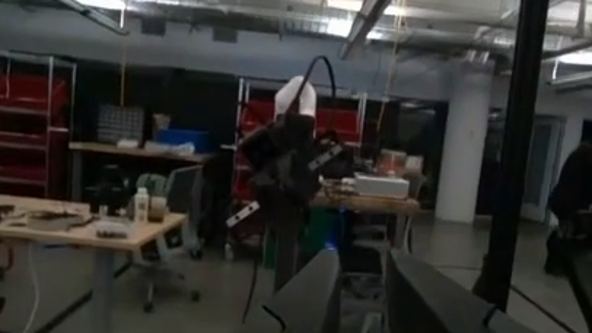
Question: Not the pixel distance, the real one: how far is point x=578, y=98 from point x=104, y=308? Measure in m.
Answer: 5.072 meters

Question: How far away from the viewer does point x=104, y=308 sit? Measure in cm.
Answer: 251.0 centimeters

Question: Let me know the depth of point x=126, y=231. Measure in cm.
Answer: 216.5 centimeters

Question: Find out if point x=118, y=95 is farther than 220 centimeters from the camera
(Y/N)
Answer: Y

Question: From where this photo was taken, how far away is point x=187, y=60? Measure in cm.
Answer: 507.8 centimeters

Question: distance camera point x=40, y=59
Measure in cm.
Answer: 426.4 centimeters

